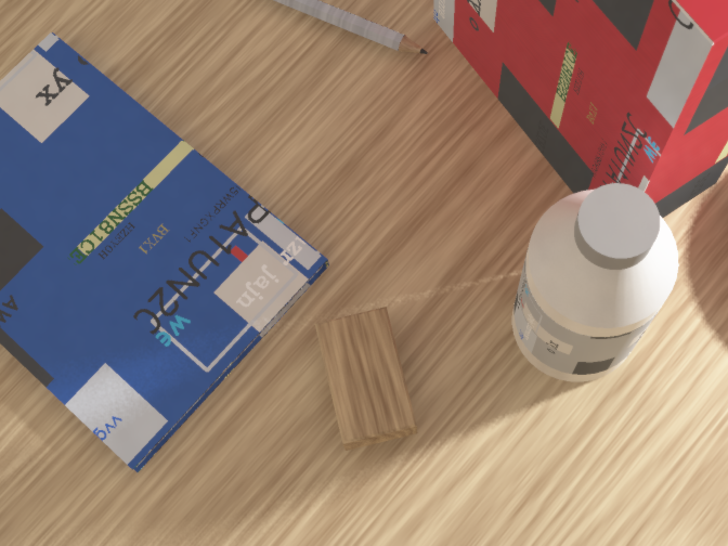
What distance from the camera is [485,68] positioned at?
58.2 cm

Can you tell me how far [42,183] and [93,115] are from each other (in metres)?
0.045

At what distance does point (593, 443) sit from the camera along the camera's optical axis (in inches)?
21.02

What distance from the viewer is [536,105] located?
1.800 feet

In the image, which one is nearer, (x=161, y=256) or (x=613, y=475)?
(x=613, y=475)

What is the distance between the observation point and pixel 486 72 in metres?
0.583

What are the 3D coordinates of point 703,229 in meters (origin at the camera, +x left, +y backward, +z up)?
(-0.167, -0.565, 0.022)

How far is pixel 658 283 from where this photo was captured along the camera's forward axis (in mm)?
450

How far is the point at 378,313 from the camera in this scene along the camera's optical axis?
0.538 m

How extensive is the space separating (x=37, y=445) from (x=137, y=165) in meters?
0.149

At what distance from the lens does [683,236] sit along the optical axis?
0.564 m

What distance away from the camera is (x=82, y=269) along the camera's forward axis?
1.849ft

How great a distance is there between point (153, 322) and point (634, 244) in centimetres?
24.3

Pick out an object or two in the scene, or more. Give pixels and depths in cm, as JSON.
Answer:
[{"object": "book", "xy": [96, 247], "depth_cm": 56.7}, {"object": "block", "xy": [366, 378], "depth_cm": 52.8}, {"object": "bottle", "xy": [593, 282], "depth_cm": 44.2}]

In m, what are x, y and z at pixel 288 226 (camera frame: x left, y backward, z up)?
(0.038, -0.566, 0.023)

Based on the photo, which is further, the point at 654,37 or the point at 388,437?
the point at 388,437

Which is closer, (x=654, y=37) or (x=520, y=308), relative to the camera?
(x=654, y=37)

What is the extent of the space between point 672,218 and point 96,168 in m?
0.291
